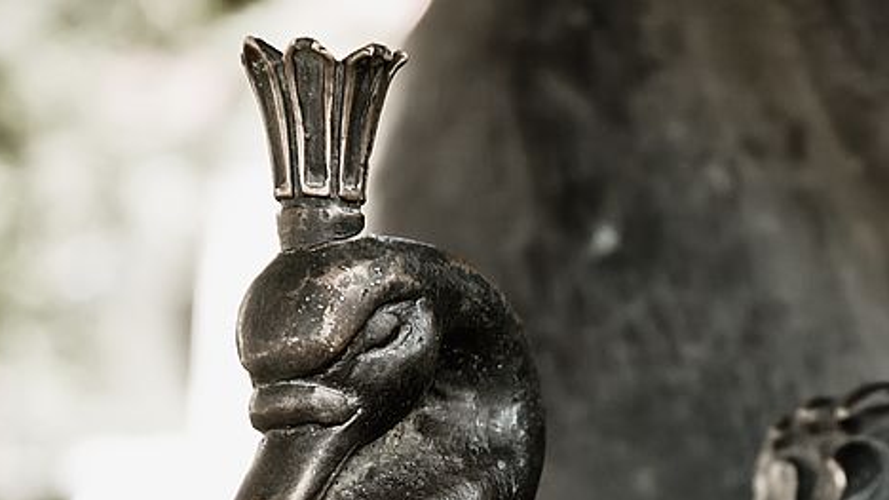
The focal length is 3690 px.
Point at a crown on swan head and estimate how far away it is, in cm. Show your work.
Pixel: (320, 132)
Opposite edges: (316, 40), (320, 242)
Span in the image = √((320 − 316)² + (242 − 40)²) = 202 px
True span ≈ 5.8 cm
Distance = focal length × true span ÷ span in the image = 3690 × 5.8 ÷ 202 = 106.0 cm
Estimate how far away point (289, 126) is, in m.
1.063
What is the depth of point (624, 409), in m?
1.581
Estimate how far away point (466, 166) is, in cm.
158.5
